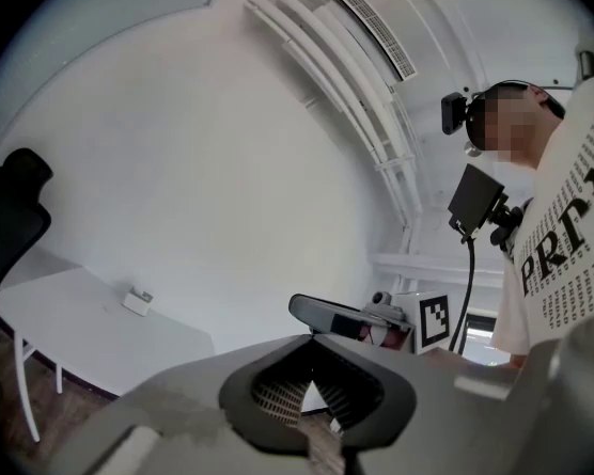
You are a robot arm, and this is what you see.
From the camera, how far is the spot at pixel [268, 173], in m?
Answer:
~1.089 m
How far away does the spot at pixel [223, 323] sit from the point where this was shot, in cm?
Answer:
~89.4 cm
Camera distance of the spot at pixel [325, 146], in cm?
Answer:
~139.9 cm
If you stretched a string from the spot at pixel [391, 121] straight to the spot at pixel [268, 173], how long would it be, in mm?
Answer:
~1176 mm
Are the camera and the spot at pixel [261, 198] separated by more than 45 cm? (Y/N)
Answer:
Y
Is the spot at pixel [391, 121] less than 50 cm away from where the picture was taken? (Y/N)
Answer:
N
